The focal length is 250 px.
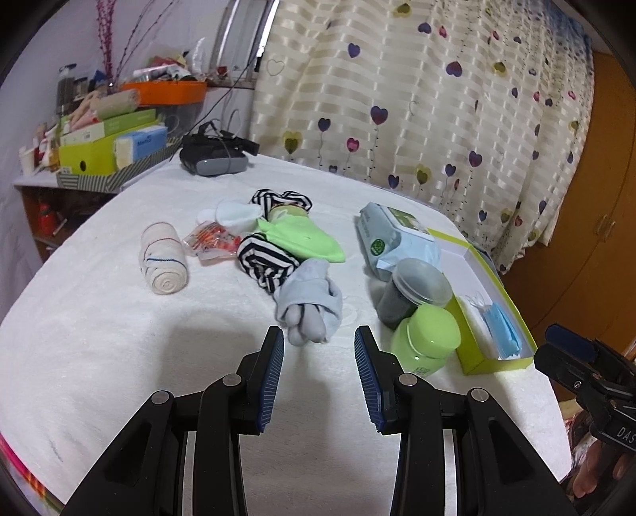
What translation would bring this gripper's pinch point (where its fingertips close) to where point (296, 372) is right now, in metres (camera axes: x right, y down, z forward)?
(-0.017, 0.050, 0.059)

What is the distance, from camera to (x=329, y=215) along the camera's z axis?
421 millimetres

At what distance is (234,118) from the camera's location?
0.688 meters

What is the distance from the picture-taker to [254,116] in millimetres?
569

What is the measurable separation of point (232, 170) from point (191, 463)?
0.492 m

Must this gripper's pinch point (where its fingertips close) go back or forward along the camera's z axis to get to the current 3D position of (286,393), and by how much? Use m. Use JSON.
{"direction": "forward", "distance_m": 0.042}

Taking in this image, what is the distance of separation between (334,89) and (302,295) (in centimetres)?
67.7

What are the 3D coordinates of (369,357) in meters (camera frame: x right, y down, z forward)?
(0.021, 0.035, 0.093)

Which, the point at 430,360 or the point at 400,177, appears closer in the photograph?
the point at 430,360

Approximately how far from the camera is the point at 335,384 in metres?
0.189

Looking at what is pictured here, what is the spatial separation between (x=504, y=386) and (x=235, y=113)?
97.7 centimetres

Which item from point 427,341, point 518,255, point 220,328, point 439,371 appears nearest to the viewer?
point 427,341

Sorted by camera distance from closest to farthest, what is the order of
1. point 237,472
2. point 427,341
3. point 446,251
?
point 237,472, point 427,341, point 446,251

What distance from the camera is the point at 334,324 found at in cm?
20.7

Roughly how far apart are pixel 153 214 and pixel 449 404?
38.8 centimetres

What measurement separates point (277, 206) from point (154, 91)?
625 millimetres

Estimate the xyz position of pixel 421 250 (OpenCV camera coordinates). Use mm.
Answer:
(132, -25, 289)

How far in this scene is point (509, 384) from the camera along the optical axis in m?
0.221

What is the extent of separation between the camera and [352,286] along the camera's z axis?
0.955ft

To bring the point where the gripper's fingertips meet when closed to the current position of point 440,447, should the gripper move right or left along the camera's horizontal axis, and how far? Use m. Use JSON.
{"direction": "right", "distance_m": 0.033}

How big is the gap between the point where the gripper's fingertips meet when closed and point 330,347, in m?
0.095

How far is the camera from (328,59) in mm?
514

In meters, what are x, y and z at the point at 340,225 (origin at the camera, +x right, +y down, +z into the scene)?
(0.039, -0.074, 0.403)

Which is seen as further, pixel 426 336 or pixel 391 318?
pixel 391 318

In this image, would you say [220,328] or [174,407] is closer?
[174,407]

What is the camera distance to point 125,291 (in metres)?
0.191

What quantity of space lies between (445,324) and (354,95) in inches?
28.45
